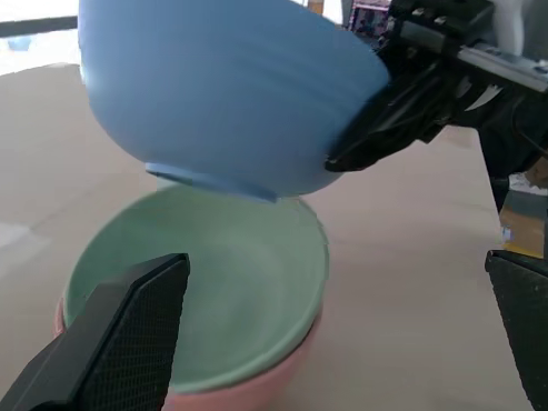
Prompt: Can you tell if the surface at (229,253) is closer to the camera than the pink bowl located at (237,388)? (yes/no)
Response: No.

Prompt: From where this photo was taken, how far away is the green bowl located at (210,288), in inches?
Response: Approx. 10.2 inches.

Prompt: Please identify which of the surface at (296,259) and the surface at (311,52) is nearest the camera.
Response: The surface at (311,52).

Prompt: quick q: the blue bowl located at (221,83) farther from cam than the surface at (259,219)? (yes/no)
Response: No.

Prompt: which is nearer, the surface at (232,76) or the surface at (143,241)
Response: The surface at (232,76).

Prompt: What is the depth value of the surface at (467,20), in inches?
Response: Approx. 7.4 inches.

